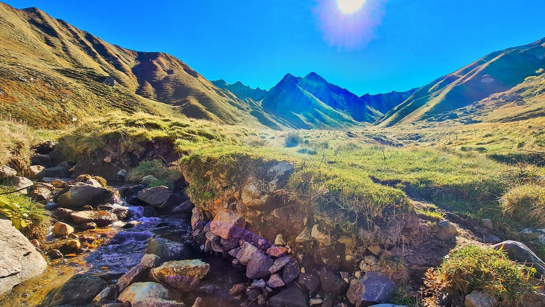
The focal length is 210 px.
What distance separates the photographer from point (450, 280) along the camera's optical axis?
3.17 m

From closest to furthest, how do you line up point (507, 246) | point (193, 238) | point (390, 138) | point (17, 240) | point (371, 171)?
1. point (507, 246)
2. point (17, 240)
3. point (193, 238)
4. point (371, 171)
5. point (390, 138)

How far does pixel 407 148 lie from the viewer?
47.7 feet

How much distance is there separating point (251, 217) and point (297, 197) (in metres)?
1.45

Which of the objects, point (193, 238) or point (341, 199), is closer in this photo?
point (341, 199)

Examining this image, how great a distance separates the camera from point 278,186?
5445 mm

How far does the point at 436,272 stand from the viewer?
133 inches

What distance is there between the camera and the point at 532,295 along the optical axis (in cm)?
270

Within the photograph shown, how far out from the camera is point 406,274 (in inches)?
141

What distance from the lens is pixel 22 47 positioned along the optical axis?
2045 inches

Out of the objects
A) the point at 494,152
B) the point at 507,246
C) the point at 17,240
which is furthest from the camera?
the point at 494,152

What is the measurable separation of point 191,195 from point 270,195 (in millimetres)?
2933

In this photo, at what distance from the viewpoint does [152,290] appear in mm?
3846

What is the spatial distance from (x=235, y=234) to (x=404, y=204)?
4123 mm

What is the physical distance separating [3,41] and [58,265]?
76.7 meters

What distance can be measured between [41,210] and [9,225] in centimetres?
112

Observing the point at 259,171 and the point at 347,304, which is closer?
the point at 347,304

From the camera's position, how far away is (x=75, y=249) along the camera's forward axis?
5191 mm

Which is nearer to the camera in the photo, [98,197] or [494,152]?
[98,197]

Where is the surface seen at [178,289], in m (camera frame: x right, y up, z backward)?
(-1.90, -2.76, -4.20)

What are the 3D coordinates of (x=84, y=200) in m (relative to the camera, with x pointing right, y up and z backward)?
(-6.94, -1.74, -7.61)

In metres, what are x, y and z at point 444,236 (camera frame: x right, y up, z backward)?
(3.46, -1.66, -4.15)

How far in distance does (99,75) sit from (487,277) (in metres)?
74.8
